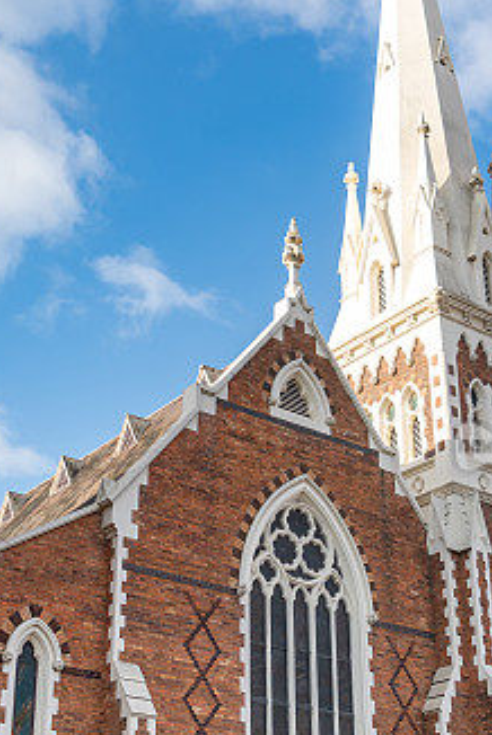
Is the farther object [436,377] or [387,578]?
[436,377]

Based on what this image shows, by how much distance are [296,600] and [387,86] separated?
61.1 feet

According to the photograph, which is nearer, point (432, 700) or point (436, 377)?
point (432, 700)

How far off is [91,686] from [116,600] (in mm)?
1534

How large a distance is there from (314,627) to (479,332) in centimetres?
1093

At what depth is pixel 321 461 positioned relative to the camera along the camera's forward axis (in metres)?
26.0

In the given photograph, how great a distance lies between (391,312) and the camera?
3268 centimetres

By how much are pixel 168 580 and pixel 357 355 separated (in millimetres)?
12897

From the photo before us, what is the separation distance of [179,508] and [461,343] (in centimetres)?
1149

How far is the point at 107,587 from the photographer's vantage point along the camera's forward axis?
21721 mm

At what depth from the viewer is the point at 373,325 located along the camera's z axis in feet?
109

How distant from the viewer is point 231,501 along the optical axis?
23995 mm

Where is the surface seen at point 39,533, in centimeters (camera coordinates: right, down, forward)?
(-349, 281, 2093)

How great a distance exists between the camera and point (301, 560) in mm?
24925

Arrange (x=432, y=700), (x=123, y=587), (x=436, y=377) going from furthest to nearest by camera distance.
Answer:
(x=436, y=377)
(x=432, y=700)
(x=123, y=587)

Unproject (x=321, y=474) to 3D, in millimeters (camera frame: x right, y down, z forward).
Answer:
(1564, 2231, 25873)

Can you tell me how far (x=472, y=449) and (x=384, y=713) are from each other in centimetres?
804

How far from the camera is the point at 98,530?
72.3 ft

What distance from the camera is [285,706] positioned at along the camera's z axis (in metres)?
23.4

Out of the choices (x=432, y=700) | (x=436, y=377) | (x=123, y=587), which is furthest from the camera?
(x=436, y=377)

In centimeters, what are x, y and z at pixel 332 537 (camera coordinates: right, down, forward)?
(180, 353, 2578)

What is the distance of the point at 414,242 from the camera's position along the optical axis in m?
33.5

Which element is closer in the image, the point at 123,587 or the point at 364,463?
the point at 123,587
